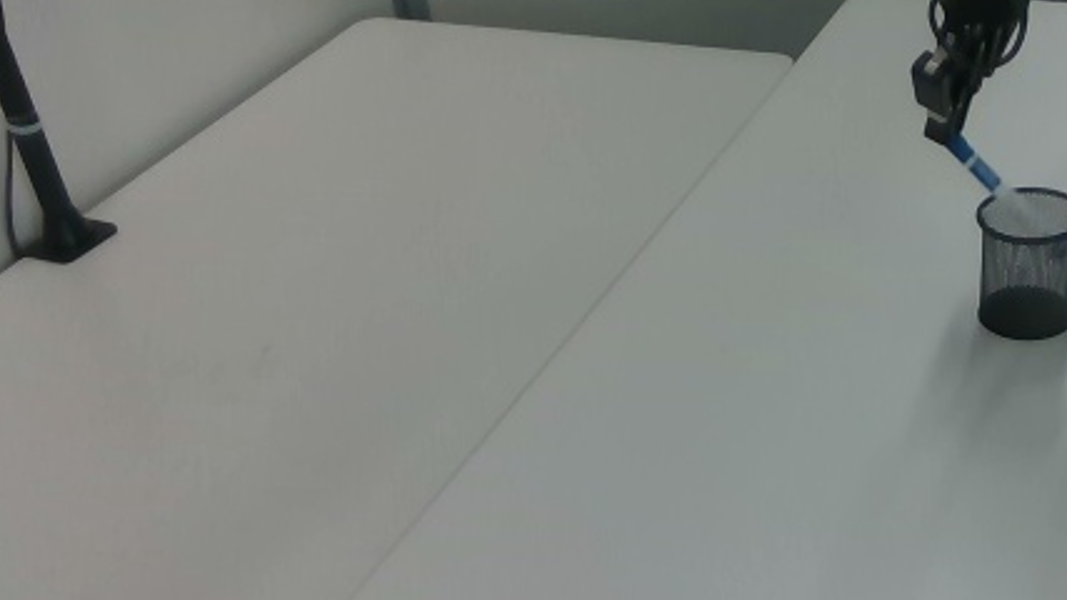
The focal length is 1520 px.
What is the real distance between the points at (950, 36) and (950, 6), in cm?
2.5
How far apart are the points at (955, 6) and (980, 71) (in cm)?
9.1
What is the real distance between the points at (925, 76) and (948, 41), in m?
0.032
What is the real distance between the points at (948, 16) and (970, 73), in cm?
5.7
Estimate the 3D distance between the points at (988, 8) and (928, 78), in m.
0.068
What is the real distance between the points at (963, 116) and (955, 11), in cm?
12.9
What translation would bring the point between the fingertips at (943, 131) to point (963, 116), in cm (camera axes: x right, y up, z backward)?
1.6, 1.1, 0.7
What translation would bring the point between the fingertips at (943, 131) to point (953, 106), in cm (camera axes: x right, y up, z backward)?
0.2, 1.1, 5.2
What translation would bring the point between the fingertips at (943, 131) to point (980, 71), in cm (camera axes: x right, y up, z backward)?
2.5, 4.0, 4.4
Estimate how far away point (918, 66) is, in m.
1.156
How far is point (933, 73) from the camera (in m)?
1.152
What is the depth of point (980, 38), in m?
1.169
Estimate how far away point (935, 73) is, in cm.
115.1
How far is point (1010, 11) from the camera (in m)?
1.135
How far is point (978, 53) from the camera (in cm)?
117.2
